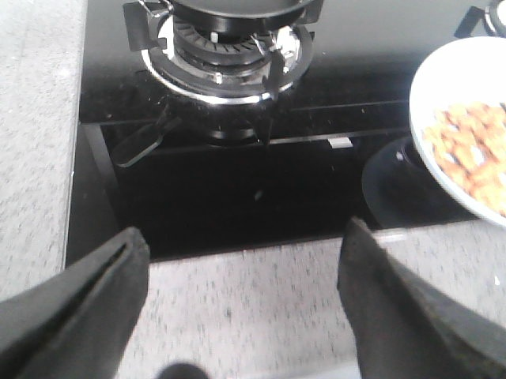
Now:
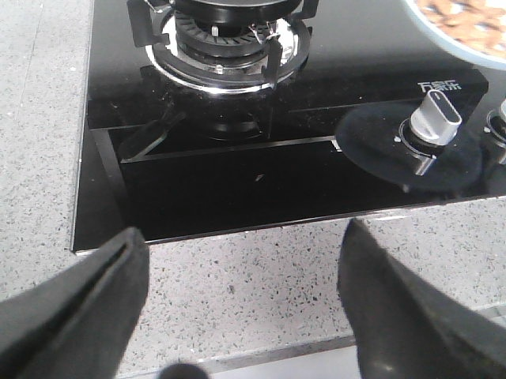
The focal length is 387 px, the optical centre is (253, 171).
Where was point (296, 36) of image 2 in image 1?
[298, 42]
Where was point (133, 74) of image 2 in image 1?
[128, 80]
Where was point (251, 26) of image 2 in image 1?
[253, 35]
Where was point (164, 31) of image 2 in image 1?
[161, 34]
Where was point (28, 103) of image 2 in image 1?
[17, 109]
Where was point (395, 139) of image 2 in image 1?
[397, 156]
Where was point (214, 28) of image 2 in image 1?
[214, 34]
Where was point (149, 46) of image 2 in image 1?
[145, 51]
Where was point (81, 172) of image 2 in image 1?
[73, 185]
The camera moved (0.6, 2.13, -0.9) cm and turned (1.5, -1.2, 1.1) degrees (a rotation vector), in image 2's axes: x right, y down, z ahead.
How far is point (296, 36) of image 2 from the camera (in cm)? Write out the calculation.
Match in image 1: (298, 42)
Lens distortion: small
Without the rotation = (298, 42) rotated by (-1.5, 1.2, -1.1) degrees = (303, 52)
Parallax in y = 52 - 36 = 16 px
Pixels from centre = 52 - 171 = -119 px
Depth = (focal length * move down - pixels from centre * move ahead) / parallax = (387 * 2.13 - (-119) * (-0.9)) / 16 = (824.31 - 107.1) / 16 = 717.21 / 16 = 44.8 cm
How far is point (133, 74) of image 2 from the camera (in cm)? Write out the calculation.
Match in image 1: (128, 80)
Lens distortion: small
Without the rotation = (128, 80) rotated by (-1.5, 1.2, -1.1) degrees = (136, 93)
Parallax in y = 93 - 74 = 19 px
Pixels from centre = 93 - 171 = -78 px
Depth = (focal length * move down - pixels from centre * move ahead) / parallax = (387 * 2.13 - (-78) * (-0.9)) / 19 = (824.31 - 70.2) / 19 = 754.11 / 19 = 39.7 cm
